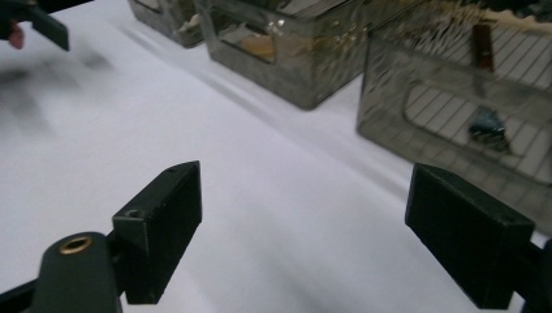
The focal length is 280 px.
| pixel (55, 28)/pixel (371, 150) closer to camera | pixel (371, 150) |
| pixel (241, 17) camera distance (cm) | 22.5 |
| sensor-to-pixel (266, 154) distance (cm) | 21.0 |
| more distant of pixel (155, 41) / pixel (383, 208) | pixel (155, 41) |
